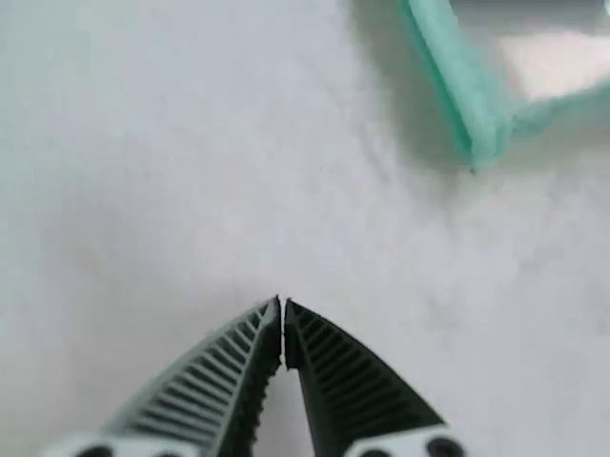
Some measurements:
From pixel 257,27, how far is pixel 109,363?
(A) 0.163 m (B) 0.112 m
A
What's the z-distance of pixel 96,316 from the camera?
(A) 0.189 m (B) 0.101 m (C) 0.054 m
A
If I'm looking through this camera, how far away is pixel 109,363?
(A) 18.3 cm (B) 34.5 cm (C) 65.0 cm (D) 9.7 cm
A
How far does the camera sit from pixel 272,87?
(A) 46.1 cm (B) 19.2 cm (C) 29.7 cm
B
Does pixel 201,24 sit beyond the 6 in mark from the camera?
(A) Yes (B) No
A
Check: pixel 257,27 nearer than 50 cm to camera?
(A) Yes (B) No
A
